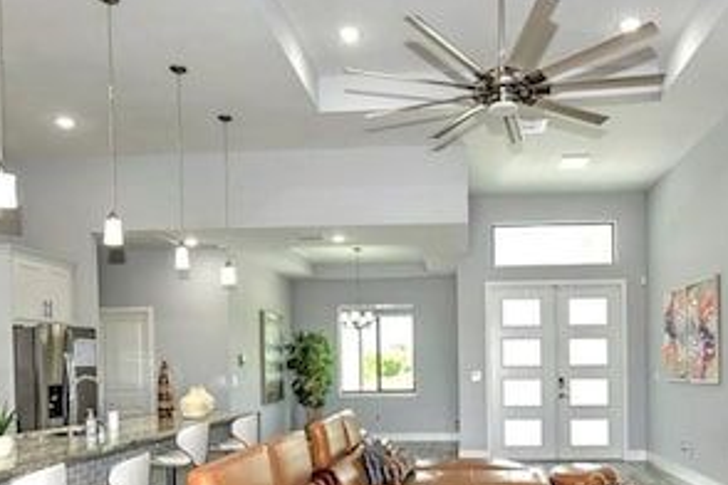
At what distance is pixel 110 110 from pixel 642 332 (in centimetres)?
661

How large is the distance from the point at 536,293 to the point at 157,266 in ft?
15.5

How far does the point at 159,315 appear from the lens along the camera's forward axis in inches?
341

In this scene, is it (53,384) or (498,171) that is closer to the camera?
(53,384)

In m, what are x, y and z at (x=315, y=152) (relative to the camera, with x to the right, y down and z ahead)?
(-0.44, -0.84, 7.23)

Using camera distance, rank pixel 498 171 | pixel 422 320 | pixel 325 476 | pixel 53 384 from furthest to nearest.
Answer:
pixel 422 320 > pixel 498 171 > pixel 53 384 > pixel 325 476

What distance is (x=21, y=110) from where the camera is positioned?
247 inches

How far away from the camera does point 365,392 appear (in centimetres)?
1178

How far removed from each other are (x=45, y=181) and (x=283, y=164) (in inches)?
96.3

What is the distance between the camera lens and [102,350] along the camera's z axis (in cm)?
855

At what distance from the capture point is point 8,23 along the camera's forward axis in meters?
4.82

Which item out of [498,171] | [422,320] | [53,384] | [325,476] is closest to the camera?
[325,476]

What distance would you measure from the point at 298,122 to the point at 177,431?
2.93 m

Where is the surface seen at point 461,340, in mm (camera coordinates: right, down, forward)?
(1308, 1313, 9095)

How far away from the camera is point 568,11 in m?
4.97

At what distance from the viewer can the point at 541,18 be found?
3.28 meters

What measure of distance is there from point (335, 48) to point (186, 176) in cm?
239

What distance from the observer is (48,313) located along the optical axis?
6.89m

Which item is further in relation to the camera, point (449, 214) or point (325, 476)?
point (449, 214)

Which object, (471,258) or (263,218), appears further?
(471,258)

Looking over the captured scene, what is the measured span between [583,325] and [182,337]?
505 centimetres

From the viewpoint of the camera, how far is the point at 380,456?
5.36 metres

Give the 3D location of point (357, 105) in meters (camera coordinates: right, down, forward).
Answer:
(-0.02, -1.09, 6.12)
